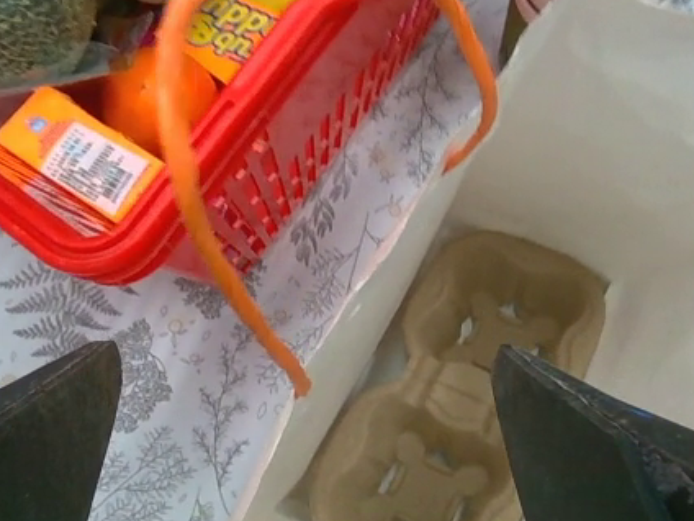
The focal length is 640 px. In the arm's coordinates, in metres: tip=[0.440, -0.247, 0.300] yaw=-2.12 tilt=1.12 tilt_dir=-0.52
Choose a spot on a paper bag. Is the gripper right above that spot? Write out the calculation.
Paper bag: at (670, 146)
Spot straight below the gripper: (340, 411)
Gap right in the image ~ 0.122 m
Gap up in the image ~ 0.082 m
Image right, in the arm's axes = (cos(yaw), sin(yaw)) = (cos(-2.12), sin(-2.12)) = (-0.522, -0.853)
Image up, in the arm's axes = (-sin(yaw), cos(yaw)) = (0.853, -0.522)
Move = gap right * image right + gap up * image up = 0.122 * (-0.522, -0.853) + 0.082 * (0.853, -0.522) = (0.006, -0.147) m
New position = tip + move = (0.440, -0.247) + (0.006, -0.147) = (0.446, -0.394) m
Distance to move = sqrt(0.006**2 + (-0.147)**2) = 0.147 m
Lined up (within 0.02 m)? 0.147 >= 0.02, so no
